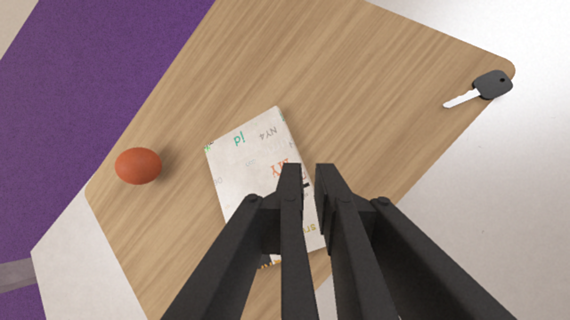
Q1. Calculate the gripper-frame translation, excluding approach, that aligns the gripper with the key. Measure in mm.
A1. right 174; up 53

Q2. How much higher or lower than the tool line is the spot at pixel (557,35), as seen by the wrist camera? Measure in mm.
A2. up 99

Q3. Which way is the spot at pixel (464,60) from the hand, and how far along each of the hand's axes? Measure in mm.
A3. right 164; up 80; forward 119

Q4. How far laterally do the gripper fingers have to travel to be aligned with the spot at pixel (557,35)? Measure in mm.
A4. right 232

Q5. Would you need to slide right to line up with the book?
A5. no

Q6. Right or left: which way to slide the gripper toward the ball?
A6. left

